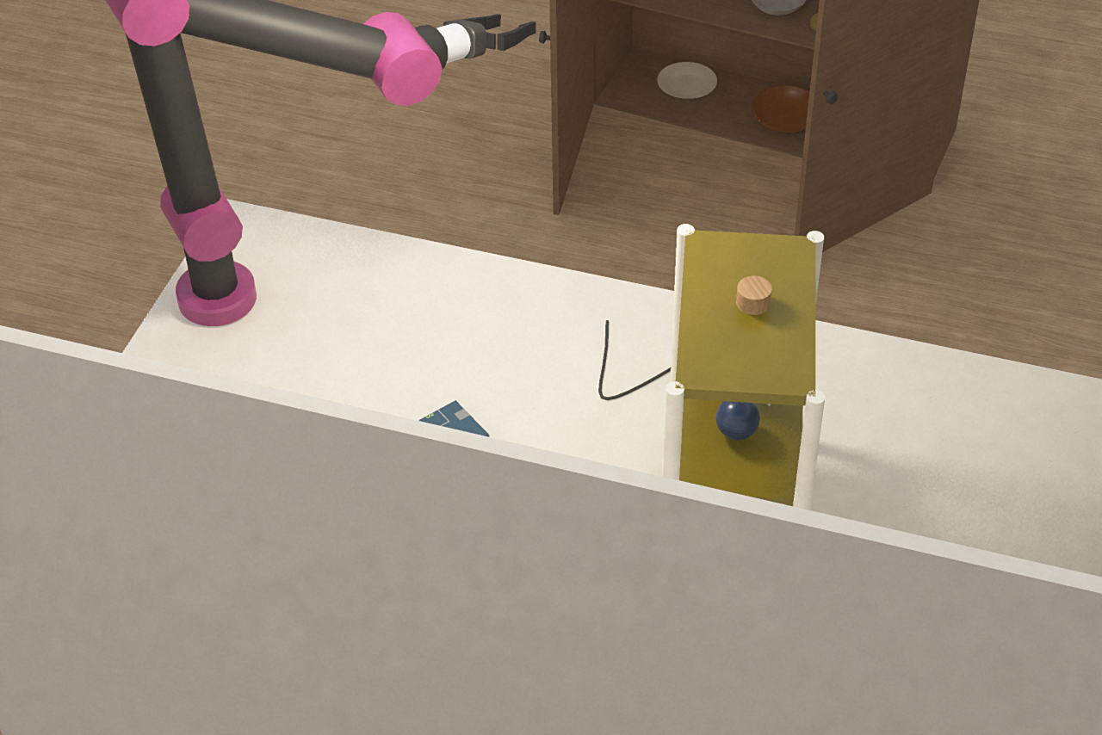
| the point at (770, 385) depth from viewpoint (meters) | 2.23 |
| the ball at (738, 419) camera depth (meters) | 2.39 |
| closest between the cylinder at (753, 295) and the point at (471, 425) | cylinder at (753, 295) |
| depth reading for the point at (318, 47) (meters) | 2.57 |
